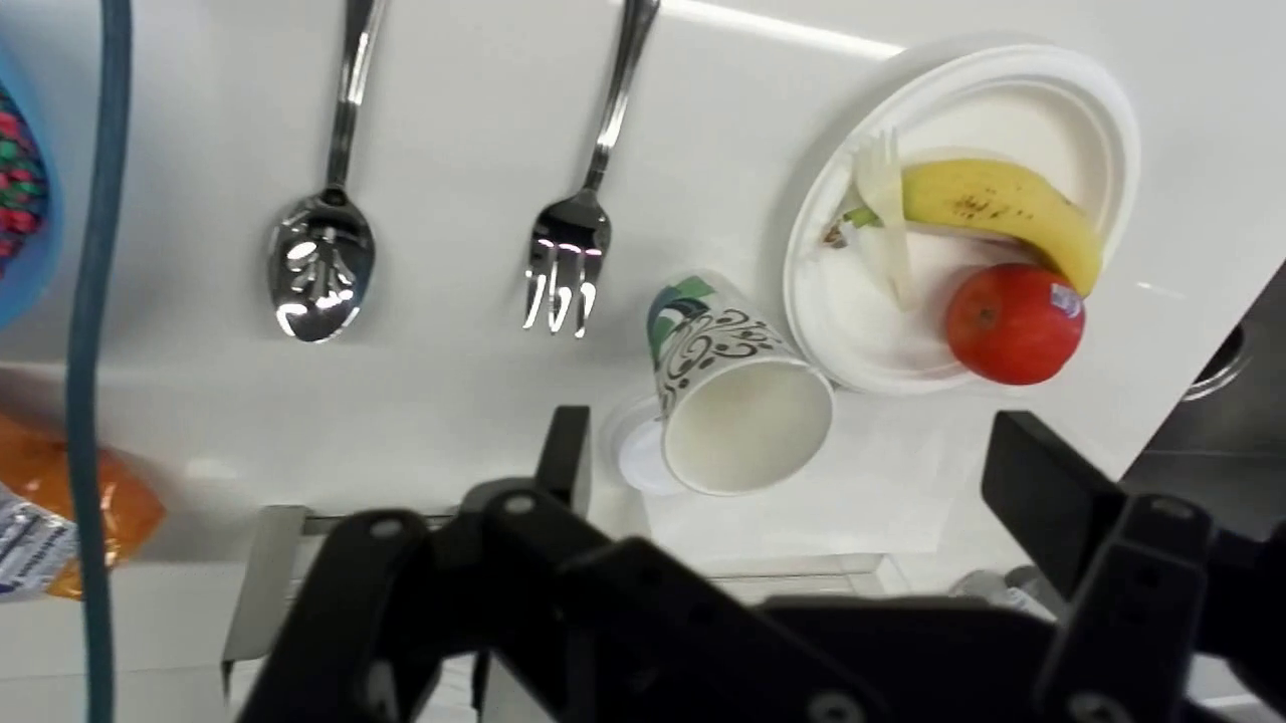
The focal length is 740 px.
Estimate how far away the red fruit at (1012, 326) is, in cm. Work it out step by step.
True span ≈ 7.6 cm
Opposite edges: (986, 379), (1042, 267)
Span in the image = sqrt((1042 - 986)^2 + (379 - 267)^2) = 125 px
Distance = focal length * true span / span in the image = 740 * 7.6 / 125 = 45.0 cm
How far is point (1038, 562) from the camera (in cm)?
14.0
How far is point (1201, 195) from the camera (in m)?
0.483
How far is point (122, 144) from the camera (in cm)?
25.7
